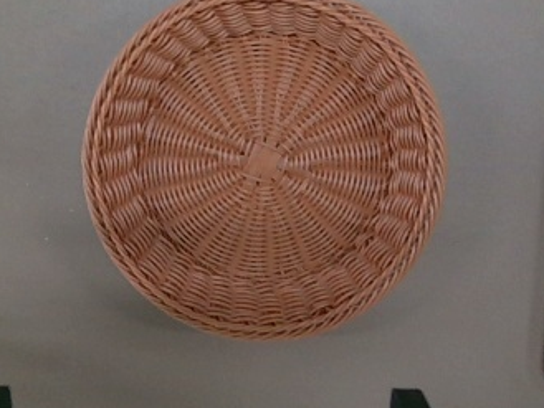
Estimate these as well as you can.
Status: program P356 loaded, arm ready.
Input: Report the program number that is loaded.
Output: P356
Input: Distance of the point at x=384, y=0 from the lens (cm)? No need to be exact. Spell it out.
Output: fifty-four centimetres
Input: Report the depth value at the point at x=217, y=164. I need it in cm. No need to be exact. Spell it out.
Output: fifty-five centimetres
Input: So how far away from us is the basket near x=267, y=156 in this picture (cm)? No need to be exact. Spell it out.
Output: fifty-five centimetres
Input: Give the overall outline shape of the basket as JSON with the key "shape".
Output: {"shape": "round"}
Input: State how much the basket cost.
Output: I can't tell the basket's price from a photo.
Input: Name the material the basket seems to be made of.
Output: Woven wicker or a wicker-like material
